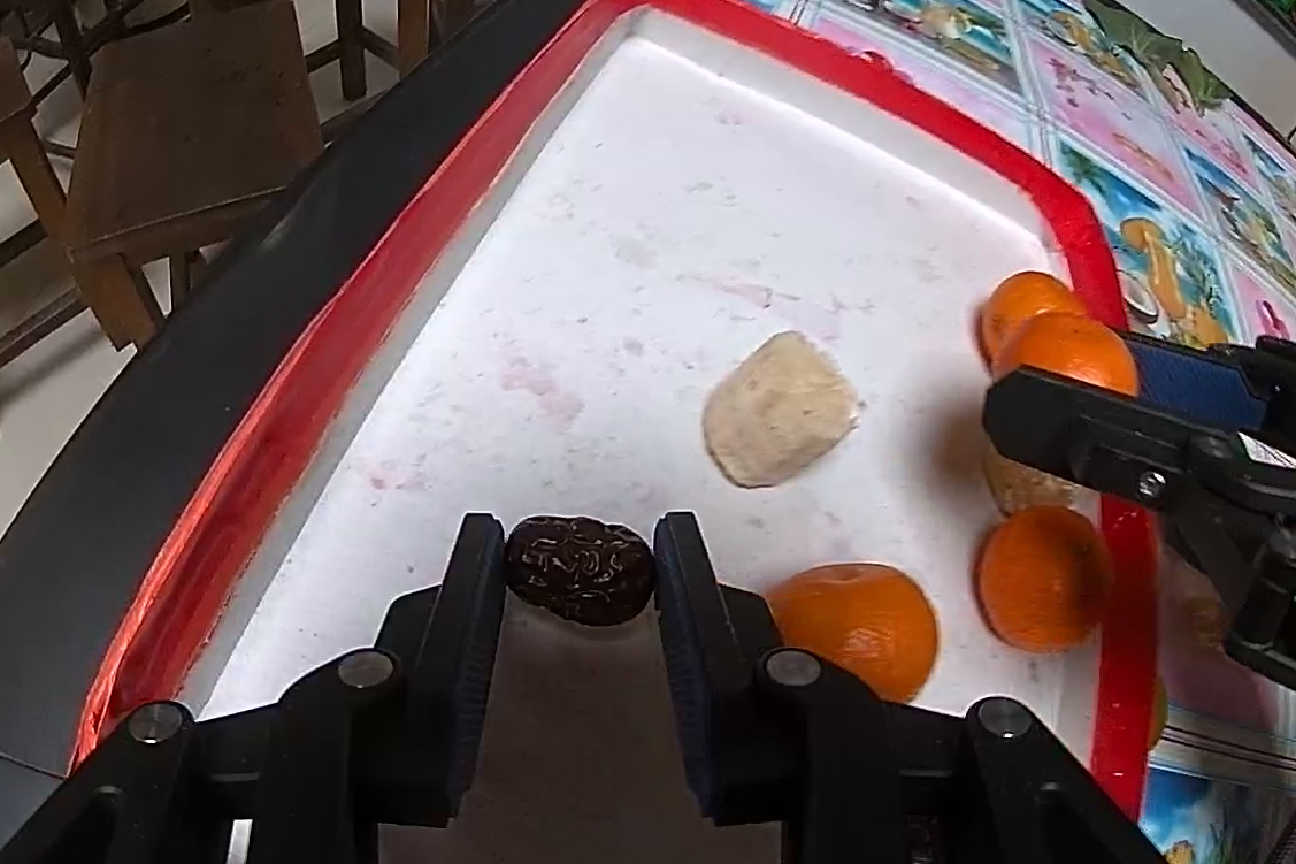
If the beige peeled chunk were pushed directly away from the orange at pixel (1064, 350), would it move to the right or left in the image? left
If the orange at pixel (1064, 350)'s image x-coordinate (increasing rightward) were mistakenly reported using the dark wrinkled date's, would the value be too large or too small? too small
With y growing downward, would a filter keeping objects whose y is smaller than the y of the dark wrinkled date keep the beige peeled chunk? yes
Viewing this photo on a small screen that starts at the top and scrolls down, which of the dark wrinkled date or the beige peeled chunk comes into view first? the beige peeled chunk
